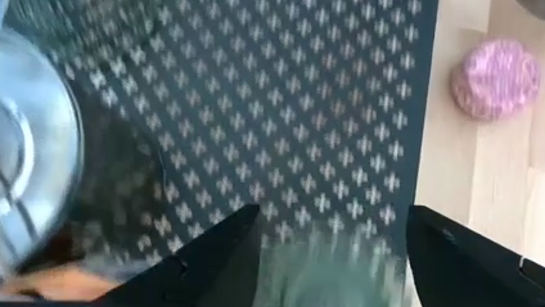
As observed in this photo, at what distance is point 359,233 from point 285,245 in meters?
0.04

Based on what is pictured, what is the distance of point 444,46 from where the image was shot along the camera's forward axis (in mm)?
360

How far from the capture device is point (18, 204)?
0.375 ft

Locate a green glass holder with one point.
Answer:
[332, 299]

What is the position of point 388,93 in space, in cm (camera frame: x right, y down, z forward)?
(6.0, -3.1, 21.1)

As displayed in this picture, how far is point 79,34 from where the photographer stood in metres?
0.19

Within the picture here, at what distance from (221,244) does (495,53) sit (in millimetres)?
318

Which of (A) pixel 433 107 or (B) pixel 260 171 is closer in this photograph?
(B) pixel 260 171

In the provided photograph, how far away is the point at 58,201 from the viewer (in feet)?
0.37

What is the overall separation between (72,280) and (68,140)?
3.8 centimetres

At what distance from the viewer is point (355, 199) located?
20.1 centimetres

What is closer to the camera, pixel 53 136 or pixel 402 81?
pixel 53 136

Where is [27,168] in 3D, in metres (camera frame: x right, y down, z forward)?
(-0.068, 0.004, 0.118)

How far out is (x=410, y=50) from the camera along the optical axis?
215 mm

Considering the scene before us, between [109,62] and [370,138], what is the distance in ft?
0.45

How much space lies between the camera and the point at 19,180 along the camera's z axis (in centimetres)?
11.7

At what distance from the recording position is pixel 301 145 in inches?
8.11

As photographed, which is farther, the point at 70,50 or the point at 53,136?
the point at 70,50
